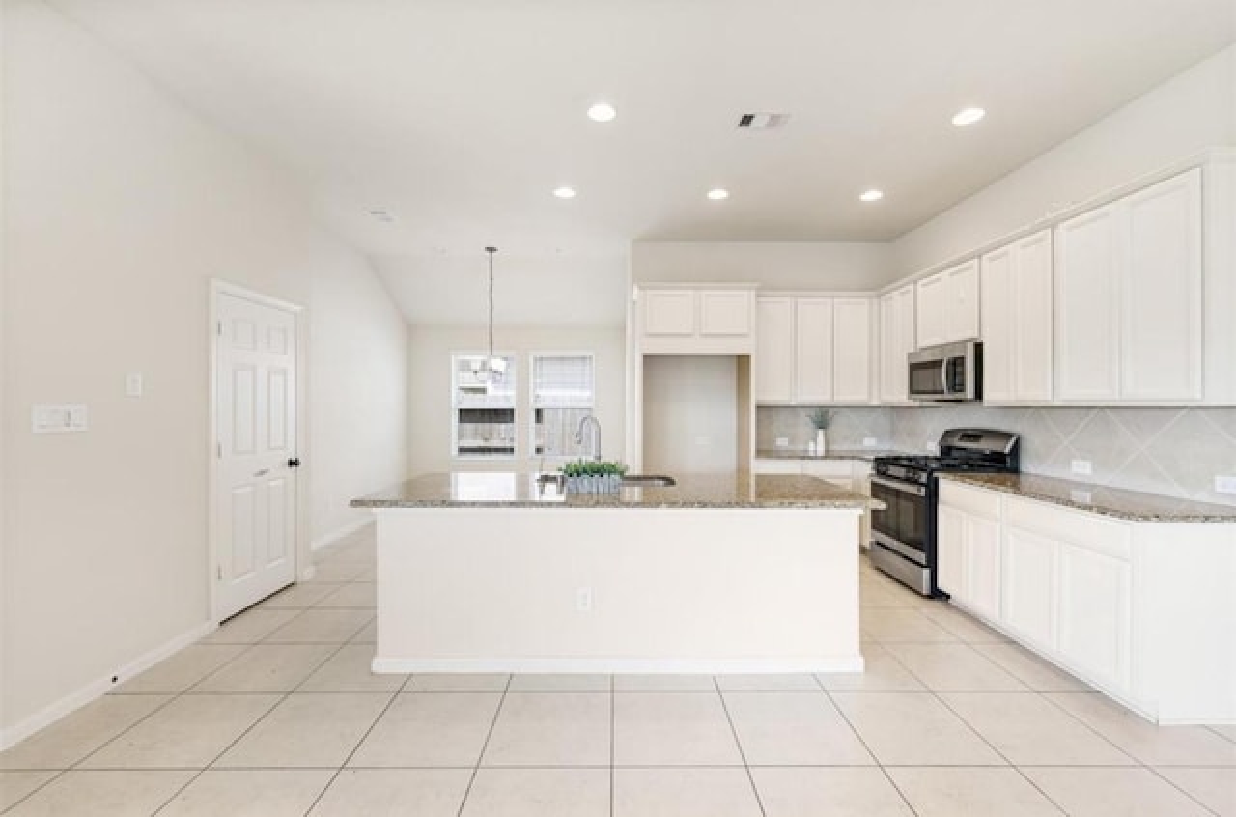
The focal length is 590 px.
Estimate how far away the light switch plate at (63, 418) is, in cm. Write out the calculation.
Opposite edges: (31, 418), (88, 418)
Real size ≈ 25.0 cm
Size in pixels = 88 - 31 = 57 px
Distance = focal length · real size / size in pixels = 590 · 25.0 / 57 = 258.8 cm
